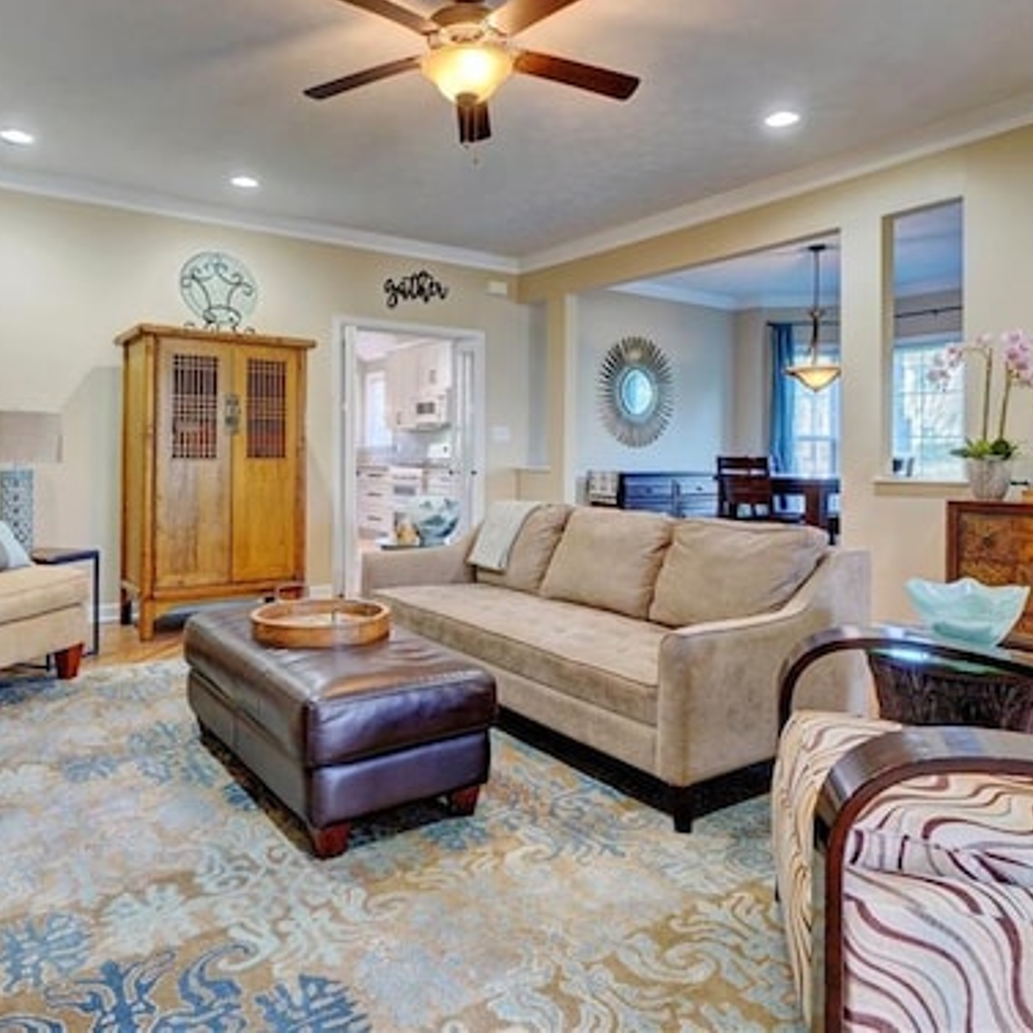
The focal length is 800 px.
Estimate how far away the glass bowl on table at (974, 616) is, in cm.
191.6
